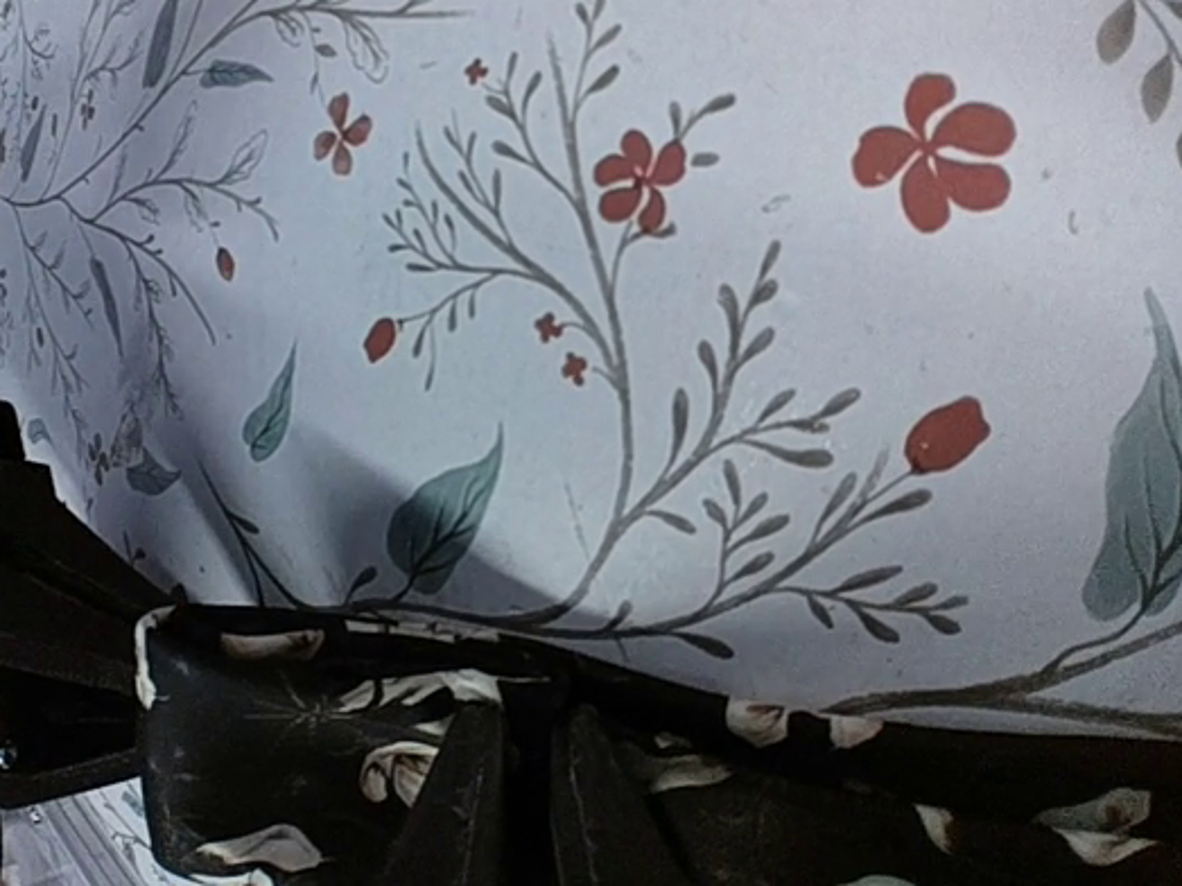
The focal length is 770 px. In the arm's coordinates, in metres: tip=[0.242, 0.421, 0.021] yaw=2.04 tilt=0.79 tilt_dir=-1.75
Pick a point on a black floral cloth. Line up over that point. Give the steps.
Black floral cloth: pixel (324, 751)
Spot straight below the gripper: (567, 711)
Gap right in the image ≈ -0.018 m
Gap up in the image ≈ -0.001 m
Image right, in the arm's axes = (cos(yaw), sin(yaw)) = (cos(2.04), sin(2.04)) = (-0.452, 0.892)
Image up, in the arm's axes = (-sin(yaw), cos(yaw)) = (-0.892, -0.452)
Move = gap right * image right + gap up * image up = -0.018 * (-0.452, 0.892) + (-0.001) * (-0.892, -0.452) = (0.009, -0.016) m
Goal = tip + move = (0.242, 0.421) + (0.009, -0.016) = (0.251, 0.405) m
Length of the move = sqrt(0.009^2 + (-0.016)^2) = 0.018 m
Lined up before the move (within 0.02 m)? 0.018 < 0.02, so yes
